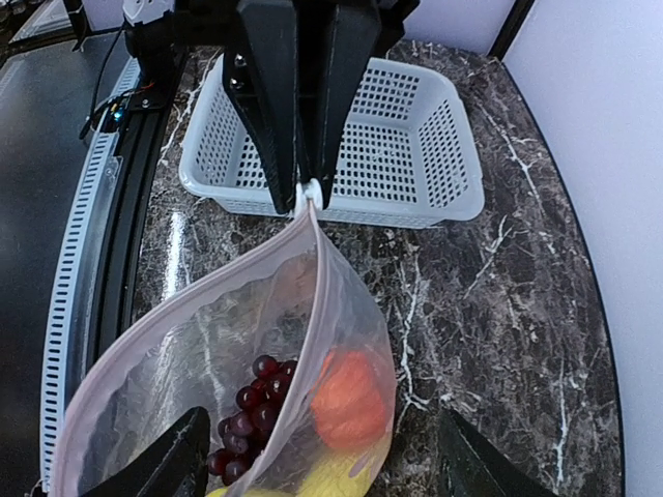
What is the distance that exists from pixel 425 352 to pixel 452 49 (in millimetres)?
677

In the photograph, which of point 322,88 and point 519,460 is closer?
point 322,88

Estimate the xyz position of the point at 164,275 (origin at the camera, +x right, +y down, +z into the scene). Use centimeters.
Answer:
(-19.5, 3.3, 41.1)

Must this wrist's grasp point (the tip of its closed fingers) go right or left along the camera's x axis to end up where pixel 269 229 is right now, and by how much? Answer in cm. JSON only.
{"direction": "left", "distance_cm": 6.7}

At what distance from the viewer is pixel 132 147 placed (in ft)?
1.580

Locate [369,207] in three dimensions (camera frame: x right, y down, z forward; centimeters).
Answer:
(4.9, -4.3, 36.1)

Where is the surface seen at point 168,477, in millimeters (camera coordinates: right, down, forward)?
(-35, 52, 65)

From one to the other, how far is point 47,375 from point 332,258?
432 mm

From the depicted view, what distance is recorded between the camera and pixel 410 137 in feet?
1.776

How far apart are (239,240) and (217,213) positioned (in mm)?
51

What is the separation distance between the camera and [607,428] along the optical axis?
1.245ft

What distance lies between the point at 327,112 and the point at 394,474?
0.389 m

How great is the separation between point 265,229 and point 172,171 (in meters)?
0.168

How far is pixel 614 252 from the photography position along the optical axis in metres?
0.466

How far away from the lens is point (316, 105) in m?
0.125

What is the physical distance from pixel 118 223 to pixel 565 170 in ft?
2.574

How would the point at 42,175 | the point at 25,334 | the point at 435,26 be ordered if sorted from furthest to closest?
the point at 435,26, the point at 42,175, the point at 25,334

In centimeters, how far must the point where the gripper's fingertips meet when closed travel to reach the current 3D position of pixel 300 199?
7.7

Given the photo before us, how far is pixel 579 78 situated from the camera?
1.659ft

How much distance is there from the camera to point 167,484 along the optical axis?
64mm

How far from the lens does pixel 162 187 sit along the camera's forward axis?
1.507ft

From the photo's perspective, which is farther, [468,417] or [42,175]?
[42,175]

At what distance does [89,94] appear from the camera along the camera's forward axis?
1.714 ft

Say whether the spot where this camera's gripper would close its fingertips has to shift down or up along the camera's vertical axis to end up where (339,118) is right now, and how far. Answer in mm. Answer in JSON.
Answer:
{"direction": "up", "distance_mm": 99}

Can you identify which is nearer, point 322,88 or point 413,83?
point 322,88

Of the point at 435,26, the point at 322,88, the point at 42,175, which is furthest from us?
the point at 435,26

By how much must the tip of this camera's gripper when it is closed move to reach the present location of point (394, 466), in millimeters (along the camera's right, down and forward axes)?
(83, 197, 255)
